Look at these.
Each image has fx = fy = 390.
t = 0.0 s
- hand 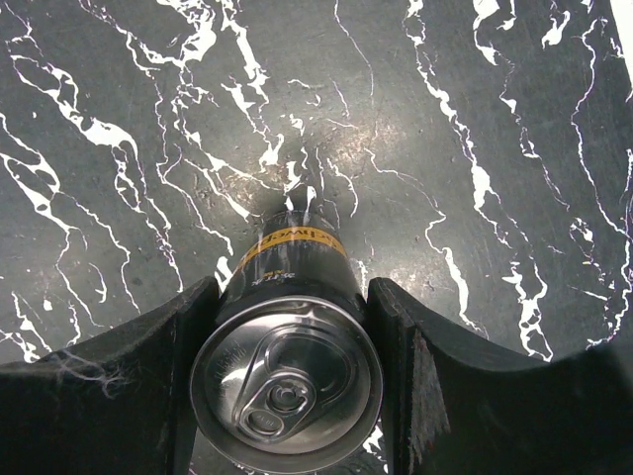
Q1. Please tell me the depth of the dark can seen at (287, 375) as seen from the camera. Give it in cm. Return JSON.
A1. {"answer_cm": 10.2}

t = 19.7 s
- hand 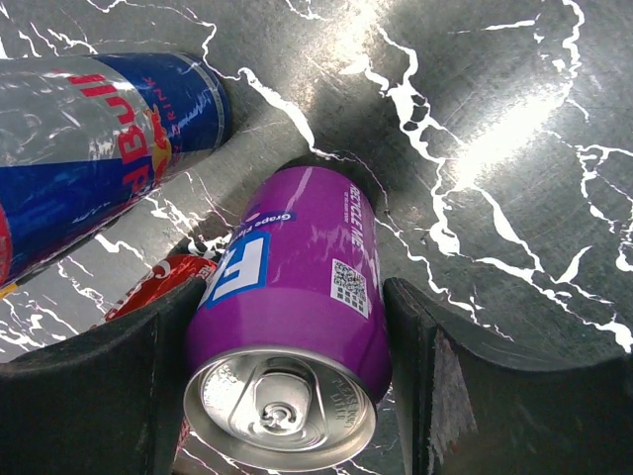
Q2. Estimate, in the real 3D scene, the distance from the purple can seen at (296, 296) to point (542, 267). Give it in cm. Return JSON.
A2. {"answer_cm": 15.1}

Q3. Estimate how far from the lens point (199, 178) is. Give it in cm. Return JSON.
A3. {"answer_cm": 20.9}

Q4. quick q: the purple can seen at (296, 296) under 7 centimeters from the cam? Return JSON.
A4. {"answer": false}

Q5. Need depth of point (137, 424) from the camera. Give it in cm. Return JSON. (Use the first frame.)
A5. {"answer_cm": 7.8}

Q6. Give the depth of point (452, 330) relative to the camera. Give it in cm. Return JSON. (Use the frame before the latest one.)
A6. {"answer_cm": 9.3}

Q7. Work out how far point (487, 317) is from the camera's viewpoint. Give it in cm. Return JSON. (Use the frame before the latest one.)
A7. {"answer_cm": 27.0}

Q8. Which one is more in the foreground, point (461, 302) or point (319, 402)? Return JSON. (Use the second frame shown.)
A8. {"answer": "point (319, 402)"}

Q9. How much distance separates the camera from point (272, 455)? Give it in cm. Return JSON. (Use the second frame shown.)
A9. {"answer_cm": 12.2}

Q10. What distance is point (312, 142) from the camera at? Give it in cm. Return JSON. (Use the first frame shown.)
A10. {"answer_cm": 24.5}

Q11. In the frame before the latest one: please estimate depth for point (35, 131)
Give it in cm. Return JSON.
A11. {"answer_cm": 23.8}

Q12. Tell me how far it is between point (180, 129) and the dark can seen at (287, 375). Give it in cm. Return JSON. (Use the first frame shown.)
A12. {"answer_cm": 19.0}

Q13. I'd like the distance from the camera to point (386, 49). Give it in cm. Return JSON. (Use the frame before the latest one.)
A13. {"answer_cm": 23.6}

